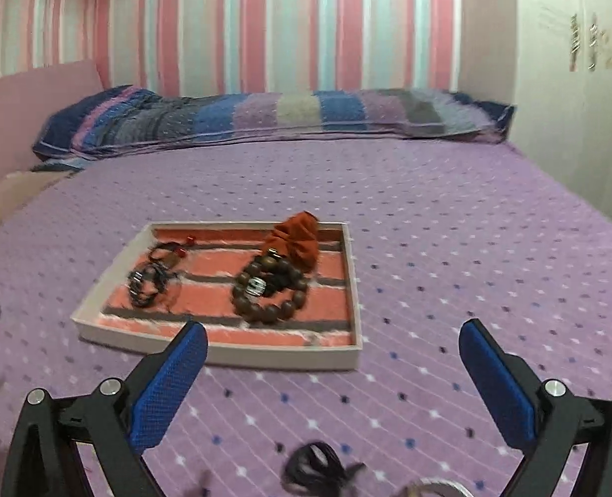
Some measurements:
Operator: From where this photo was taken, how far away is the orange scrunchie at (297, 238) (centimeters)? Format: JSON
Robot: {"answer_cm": 40.6}
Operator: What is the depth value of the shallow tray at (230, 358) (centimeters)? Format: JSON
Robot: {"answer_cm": 27.5}
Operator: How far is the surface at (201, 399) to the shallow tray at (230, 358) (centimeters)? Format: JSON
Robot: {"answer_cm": 5.0}
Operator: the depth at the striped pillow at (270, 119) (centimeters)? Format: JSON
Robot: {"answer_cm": 104.5}
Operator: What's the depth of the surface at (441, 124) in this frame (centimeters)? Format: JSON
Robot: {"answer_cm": 105.7}
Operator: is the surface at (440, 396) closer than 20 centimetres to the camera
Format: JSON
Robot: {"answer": false}
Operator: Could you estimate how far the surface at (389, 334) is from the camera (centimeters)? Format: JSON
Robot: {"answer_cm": 31.5}
